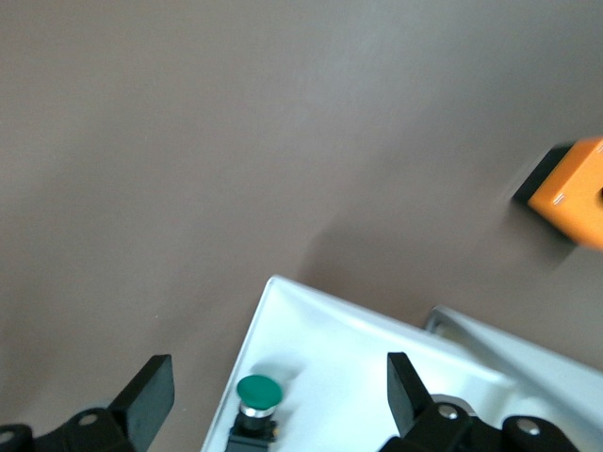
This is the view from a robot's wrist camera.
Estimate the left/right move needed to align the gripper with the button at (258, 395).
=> 2.4 cm to the left
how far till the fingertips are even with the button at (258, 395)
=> 11.4 cm
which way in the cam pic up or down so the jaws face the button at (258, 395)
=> Down
